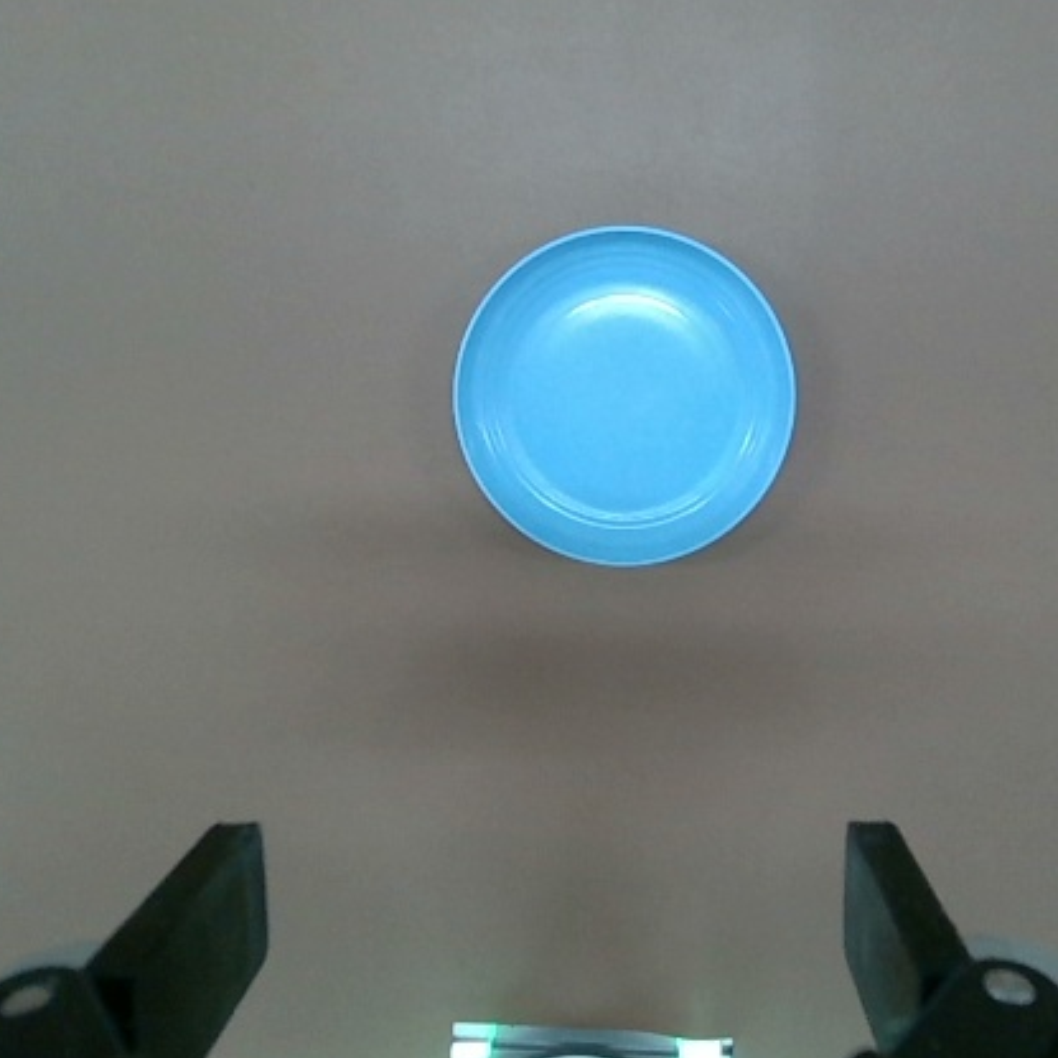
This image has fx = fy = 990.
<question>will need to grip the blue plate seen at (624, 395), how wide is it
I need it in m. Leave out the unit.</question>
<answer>0.199</answer>
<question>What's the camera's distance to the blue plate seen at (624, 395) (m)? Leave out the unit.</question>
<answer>0.589</answer>
